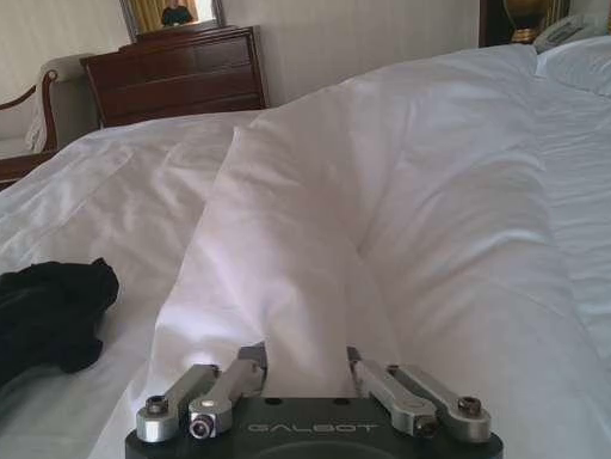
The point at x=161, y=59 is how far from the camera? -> 299.4 cm
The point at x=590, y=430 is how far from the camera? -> 29.4 cm
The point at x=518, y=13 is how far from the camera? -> 218.6 cm
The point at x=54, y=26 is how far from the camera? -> 331.3 cm
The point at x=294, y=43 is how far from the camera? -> 341.6 cm
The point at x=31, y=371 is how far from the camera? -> 48.6 cm
